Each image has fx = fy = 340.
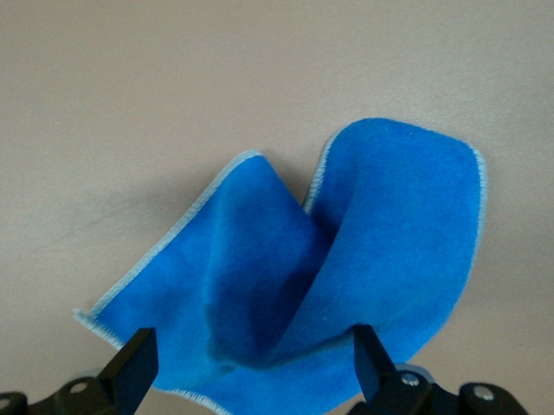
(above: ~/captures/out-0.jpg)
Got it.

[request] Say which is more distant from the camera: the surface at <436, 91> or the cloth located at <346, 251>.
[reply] The surface at <436, 91>.
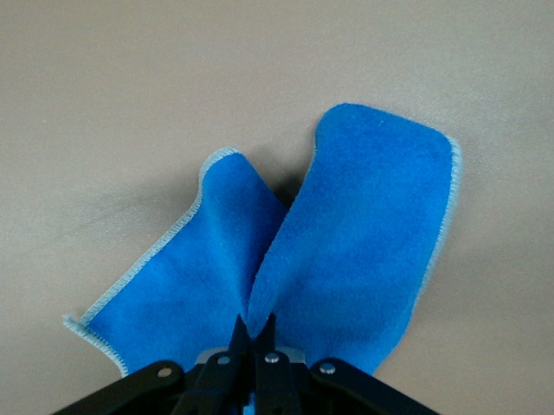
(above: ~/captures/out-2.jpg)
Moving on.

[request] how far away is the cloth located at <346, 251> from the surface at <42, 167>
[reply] 7.4 inches.
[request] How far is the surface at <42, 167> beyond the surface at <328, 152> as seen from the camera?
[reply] 1.5 inches.
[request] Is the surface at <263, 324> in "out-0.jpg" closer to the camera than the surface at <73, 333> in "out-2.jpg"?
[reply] Yes.
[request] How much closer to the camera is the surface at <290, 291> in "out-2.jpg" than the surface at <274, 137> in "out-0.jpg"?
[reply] 1.3 inches.
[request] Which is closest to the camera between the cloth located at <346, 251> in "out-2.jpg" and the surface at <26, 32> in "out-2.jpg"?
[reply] The cloth located at <346, 251> in "out-2.jpg".
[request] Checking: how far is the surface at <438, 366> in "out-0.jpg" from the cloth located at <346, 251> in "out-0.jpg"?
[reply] 4.1 inches.
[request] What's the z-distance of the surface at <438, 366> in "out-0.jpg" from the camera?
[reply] 7.6 inches.
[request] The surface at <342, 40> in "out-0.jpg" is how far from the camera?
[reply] 7.1 inches.
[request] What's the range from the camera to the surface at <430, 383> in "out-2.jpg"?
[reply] 7.2 inches.
